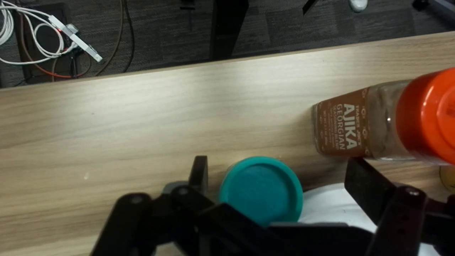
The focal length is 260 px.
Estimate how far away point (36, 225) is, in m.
0.191
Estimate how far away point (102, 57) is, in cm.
128.0
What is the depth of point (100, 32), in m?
1.279
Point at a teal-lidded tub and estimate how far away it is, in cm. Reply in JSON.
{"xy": [263, 190], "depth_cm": 15.8}
